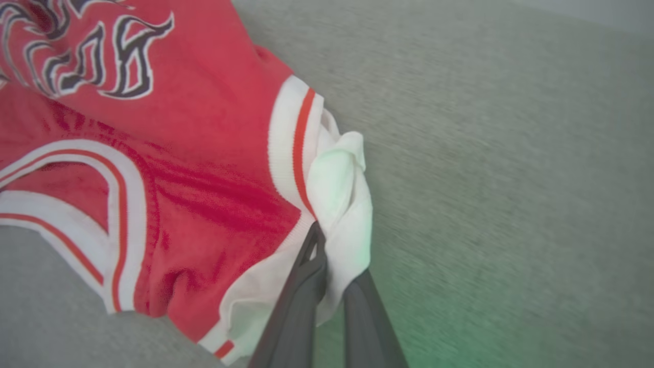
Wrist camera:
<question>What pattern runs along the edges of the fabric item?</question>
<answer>White bands with a red stripe running through them.</answer>
<question>Distance of the surface at 147,179 from the lens? Tell me briefly.</question>
<answer>Depth: 0.148 metres.</answer>
<question>In this picture, how far from the camera is the surface at 89,201? Tell me briefly.</question>
<answer>It's about 0.143 metres away.</answer>
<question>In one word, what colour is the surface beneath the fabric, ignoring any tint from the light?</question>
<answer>Grey</answer>
<question>The point located at 511,153: less than 0.3 metres from camera? (Y/N)</question>
<answer>Y</answer>
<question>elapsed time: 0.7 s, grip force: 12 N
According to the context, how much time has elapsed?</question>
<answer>0.7 s</answer>
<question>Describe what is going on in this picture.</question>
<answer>A red sleeveless jersey with white trim lies crumpled on a plain grey-green surface. Dark gripper fingers reach in from the bottom edge and are at a bunched-up white part of the fabric. A faint green glow tints the surface on the right.</answer>
